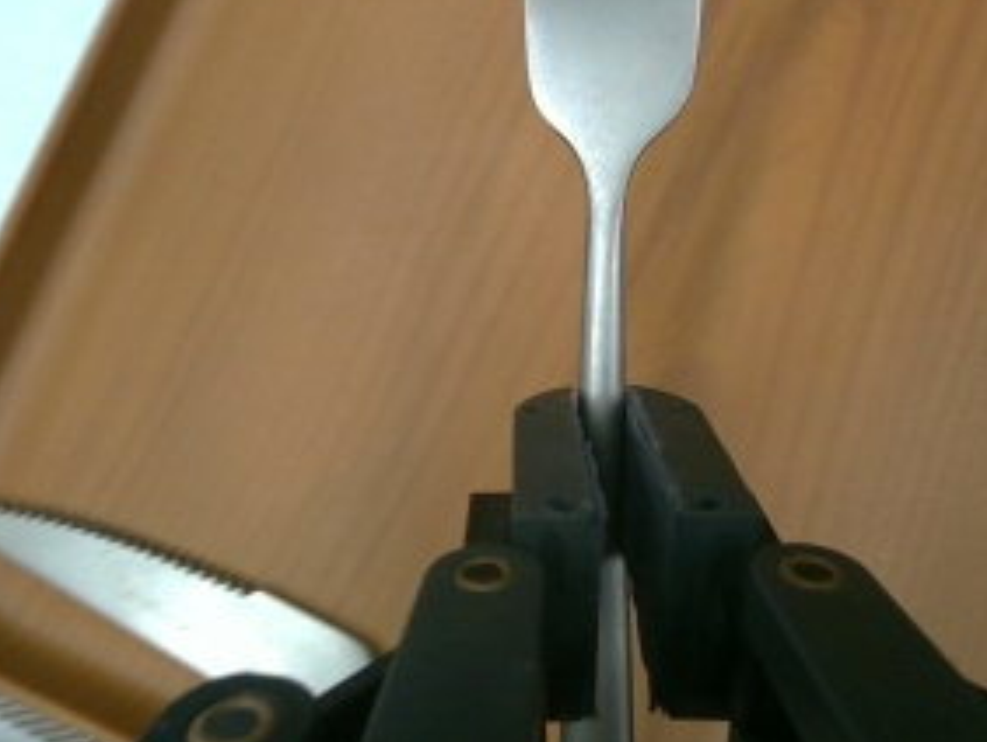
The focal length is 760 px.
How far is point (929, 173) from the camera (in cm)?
16.3
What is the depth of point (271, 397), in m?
0.164
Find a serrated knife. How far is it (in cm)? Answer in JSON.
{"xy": [138, 572], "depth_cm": 16.0}
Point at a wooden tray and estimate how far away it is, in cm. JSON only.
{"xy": [953, 309], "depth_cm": 16.0}
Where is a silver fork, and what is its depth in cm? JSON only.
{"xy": [607, 173], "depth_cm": 9.6}
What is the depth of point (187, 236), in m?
0.168
